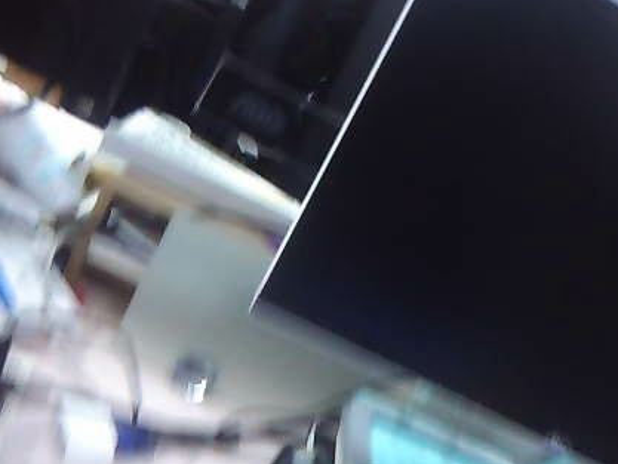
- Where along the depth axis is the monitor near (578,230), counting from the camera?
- roughly 0.473 meters
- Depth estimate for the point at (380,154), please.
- roughly 0.461 meters
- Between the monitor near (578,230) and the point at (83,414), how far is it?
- roughly 0.423 meters
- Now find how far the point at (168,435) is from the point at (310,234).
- roughly 0.258 meters
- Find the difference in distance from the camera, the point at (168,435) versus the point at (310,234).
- roughly 0.141 meters
